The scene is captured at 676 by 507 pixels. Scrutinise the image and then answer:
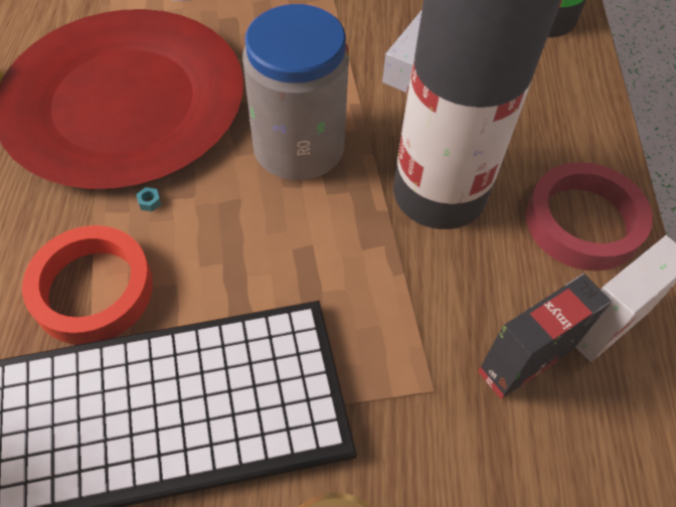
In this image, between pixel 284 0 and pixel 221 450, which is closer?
pixel 221 450

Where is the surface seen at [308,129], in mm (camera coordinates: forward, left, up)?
(571, 26, 106)

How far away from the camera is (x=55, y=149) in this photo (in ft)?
2.087

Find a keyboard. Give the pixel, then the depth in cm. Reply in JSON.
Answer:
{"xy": [112, 418], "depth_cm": 49.1}

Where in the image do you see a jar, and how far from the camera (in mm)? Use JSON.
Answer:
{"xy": [297, 90], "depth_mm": 533}

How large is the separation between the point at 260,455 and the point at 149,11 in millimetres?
512

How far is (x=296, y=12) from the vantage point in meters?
0.554

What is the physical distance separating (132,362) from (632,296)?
374 mm

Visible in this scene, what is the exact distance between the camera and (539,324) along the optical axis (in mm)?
469

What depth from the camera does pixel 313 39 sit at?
53.7 cm

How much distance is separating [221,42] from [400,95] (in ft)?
0.656

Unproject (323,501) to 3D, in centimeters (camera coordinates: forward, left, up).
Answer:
(36.7, 0.8, -13.6)

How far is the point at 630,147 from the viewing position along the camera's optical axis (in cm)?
67.1

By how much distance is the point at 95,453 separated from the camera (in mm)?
477

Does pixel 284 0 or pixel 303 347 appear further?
pixel 284 0

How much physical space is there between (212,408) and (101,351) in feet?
0.343

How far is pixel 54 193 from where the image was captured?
62.2 centimetres

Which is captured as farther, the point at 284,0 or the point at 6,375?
the point at 284,0

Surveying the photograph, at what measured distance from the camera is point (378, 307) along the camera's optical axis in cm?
56.7
